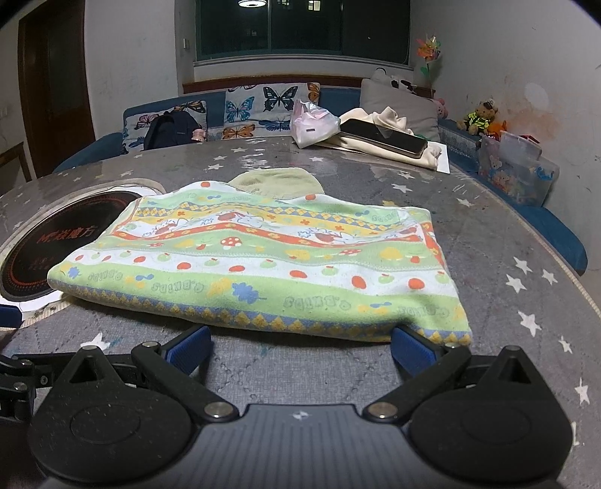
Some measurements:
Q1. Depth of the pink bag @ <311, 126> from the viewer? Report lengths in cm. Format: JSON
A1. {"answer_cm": 44.2}

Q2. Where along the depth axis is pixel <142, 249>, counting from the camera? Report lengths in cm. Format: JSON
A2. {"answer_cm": 17.8}

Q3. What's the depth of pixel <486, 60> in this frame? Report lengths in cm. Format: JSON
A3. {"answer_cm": 120.3}

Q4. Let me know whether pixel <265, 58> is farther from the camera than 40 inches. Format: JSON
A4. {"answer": true}

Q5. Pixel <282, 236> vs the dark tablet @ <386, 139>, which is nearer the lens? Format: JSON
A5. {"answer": "pixel <282, 236>"}

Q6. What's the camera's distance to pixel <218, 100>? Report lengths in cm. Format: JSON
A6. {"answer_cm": 158.1}

